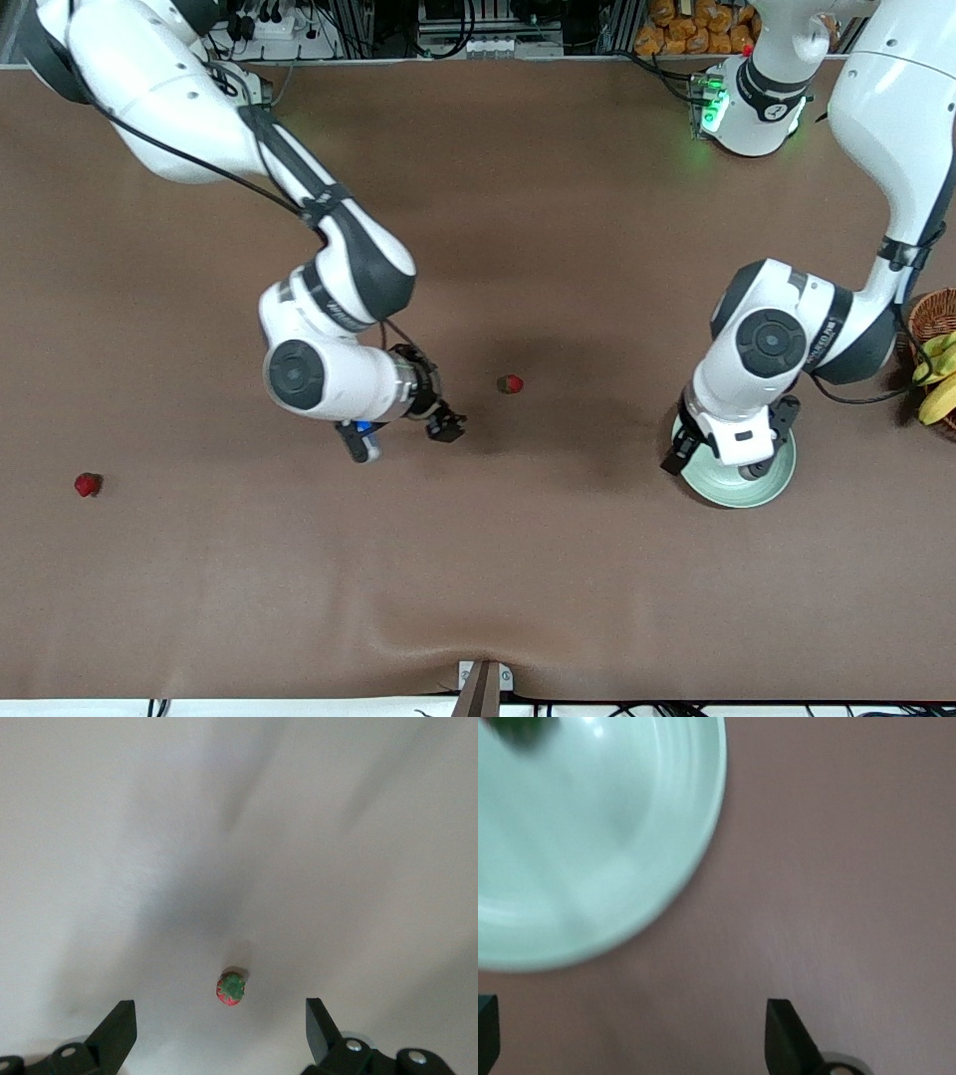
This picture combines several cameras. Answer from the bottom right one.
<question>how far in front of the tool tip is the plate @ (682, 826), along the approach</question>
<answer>6.1 cm</answer>
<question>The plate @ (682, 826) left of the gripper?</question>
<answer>no</answer>
